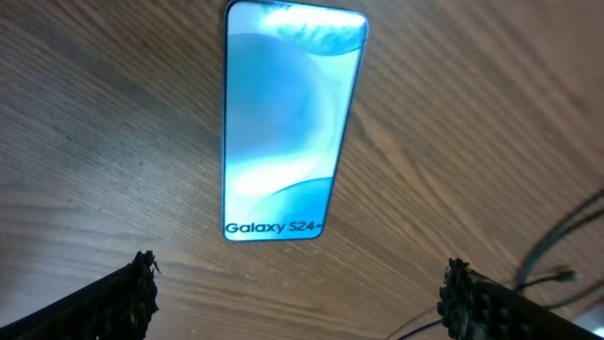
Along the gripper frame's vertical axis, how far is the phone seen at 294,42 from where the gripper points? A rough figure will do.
6 centimetres up
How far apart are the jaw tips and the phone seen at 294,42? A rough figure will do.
12 centimetres
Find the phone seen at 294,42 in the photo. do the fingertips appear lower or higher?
lower
